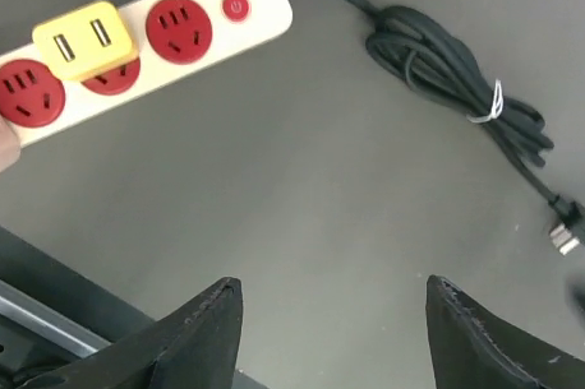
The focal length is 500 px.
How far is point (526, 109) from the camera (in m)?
0.382
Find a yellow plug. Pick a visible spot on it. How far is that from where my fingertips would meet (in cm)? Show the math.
Where the fingertips would meet: pixel (332, 288), depth ≈ 14.9 cm
Yellow plug: pixel (86, 41), depth ≈ 24.6 cm
Forward = object depth - fingertip depth = 24.6 - 14.9 = 9.7 cm
Right of the fingertips ≈ -12.2 cm
Down from the fingertips ≈ -11.0 cm
Straight-line distance = √(forward² + right² + down²) = √(9.7² + (-12.2)² + (-11.0)²) = 19.1 cm
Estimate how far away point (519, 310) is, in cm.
43.9
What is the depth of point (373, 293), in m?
0.396
